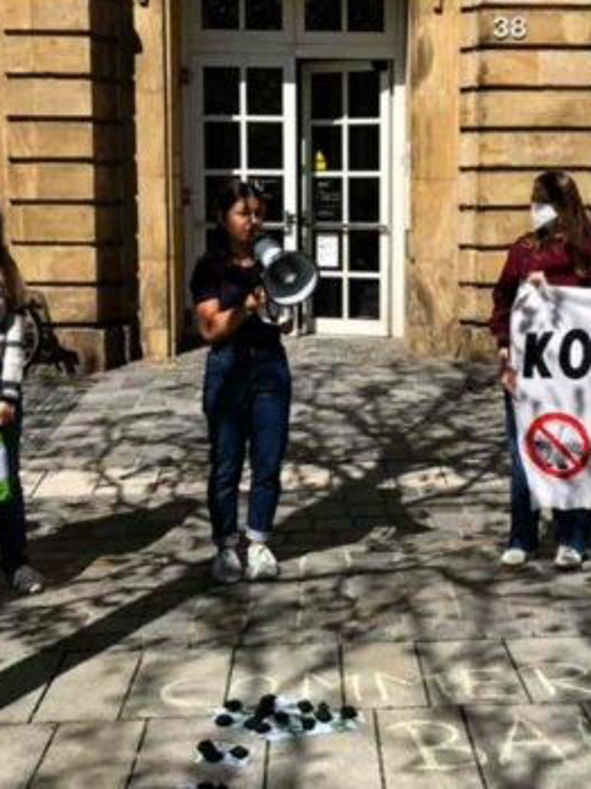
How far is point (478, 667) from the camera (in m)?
4.875
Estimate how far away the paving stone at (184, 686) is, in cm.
482.0
